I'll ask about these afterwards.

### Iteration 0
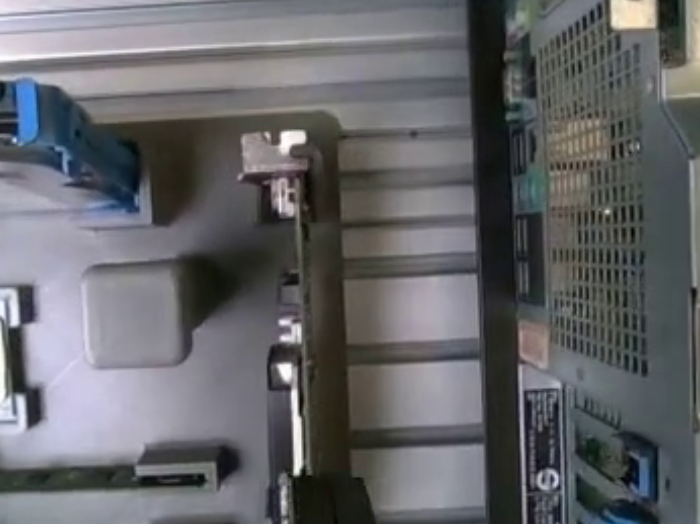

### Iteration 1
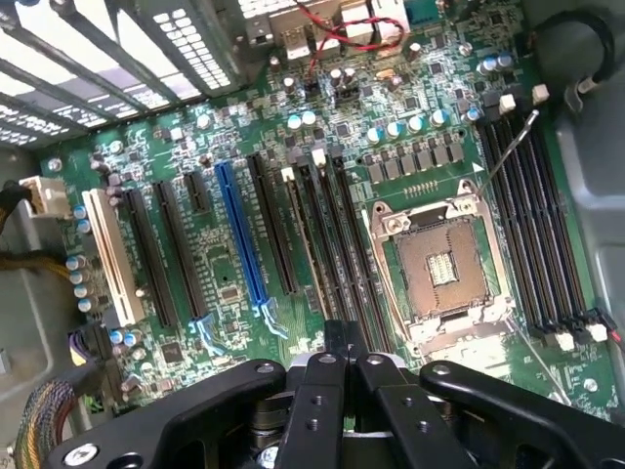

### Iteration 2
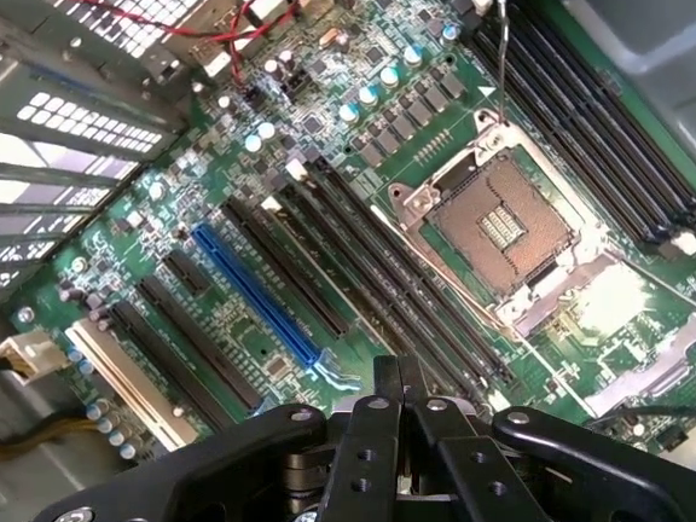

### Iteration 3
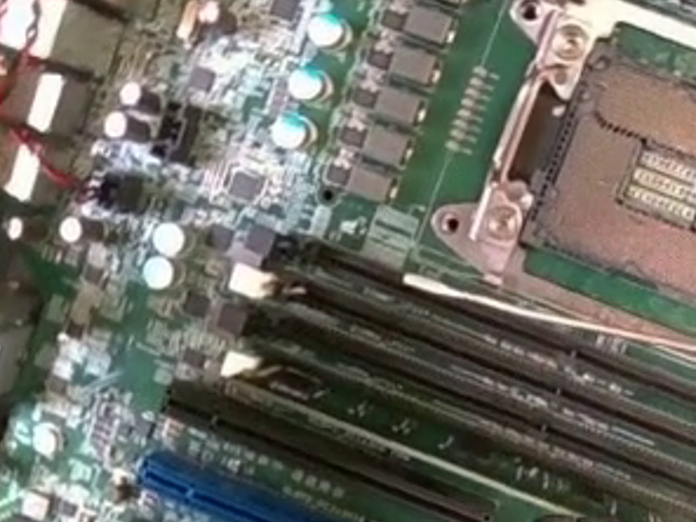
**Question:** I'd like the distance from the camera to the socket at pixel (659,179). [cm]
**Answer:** 22.1

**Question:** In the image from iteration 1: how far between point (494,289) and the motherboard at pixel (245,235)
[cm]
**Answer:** 16.1

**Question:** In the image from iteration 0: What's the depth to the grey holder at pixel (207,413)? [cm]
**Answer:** 35.3

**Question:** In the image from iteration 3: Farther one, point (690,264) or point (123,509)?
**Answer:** point (123,509)

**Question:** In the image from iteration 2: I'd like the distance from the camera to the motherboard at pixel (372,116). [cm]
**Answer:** 23.6

